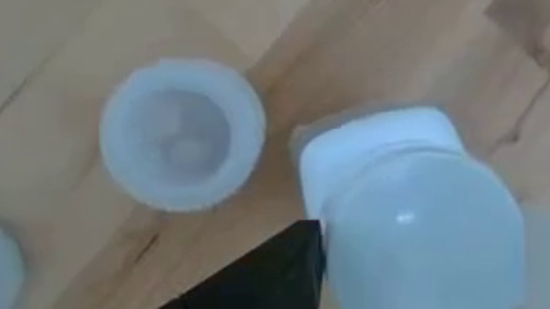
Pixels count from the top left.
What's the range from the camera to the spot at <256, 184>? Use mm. It's roughly 193 mm from the lens.
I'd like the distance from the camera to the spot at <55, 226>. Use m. 0.193 m.
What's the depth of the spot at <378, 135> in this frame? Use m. The camera is 0.131 m from the spot at <378, 135>.
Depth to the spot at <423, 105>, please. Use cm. Close to 19.2 cm.
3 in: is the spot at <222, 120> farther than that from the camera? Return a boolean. true
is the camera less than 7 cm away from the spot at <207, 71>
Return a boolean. false
